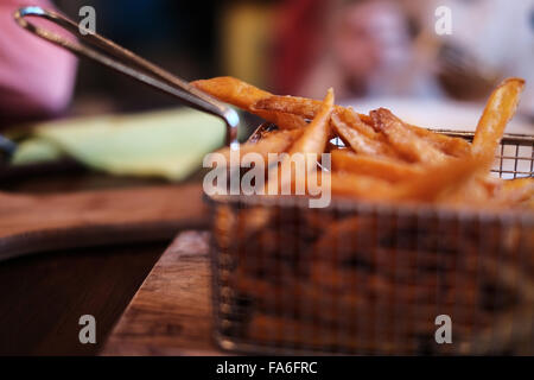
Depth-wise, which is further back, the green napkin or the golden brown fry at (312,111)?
green napkin

